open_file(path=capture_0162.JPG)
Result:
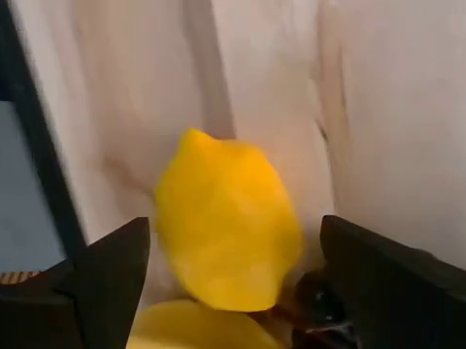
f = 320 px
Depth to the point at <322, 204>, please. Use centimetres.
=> 13.3
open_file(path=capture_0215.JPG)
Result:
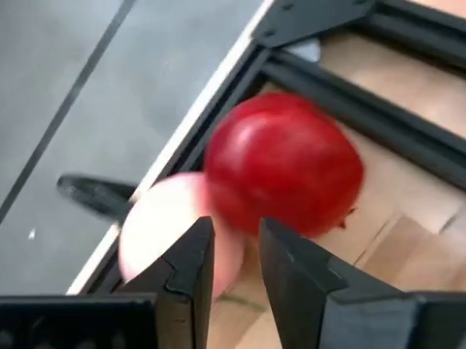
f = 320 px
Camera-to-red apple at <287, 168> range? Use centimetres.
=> 14.6
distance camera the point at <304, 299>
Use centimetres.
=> 6.8
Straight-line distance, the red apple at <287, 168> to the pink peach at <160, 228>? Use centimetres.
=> 7.8
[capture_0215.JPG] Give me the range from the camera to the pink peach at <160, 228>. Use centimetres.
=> 17.5
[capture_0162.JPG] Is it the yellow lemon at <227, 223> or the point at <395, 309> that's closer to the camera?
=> point at <395, 309>
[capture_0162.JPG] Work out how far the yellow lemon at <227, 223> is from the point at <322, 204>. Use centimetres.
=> 4.4
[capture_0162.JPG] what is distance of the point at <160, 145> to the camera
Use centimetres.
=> 14.4
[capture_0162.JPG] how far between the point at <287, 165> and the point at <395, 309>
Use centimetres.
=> 7.0
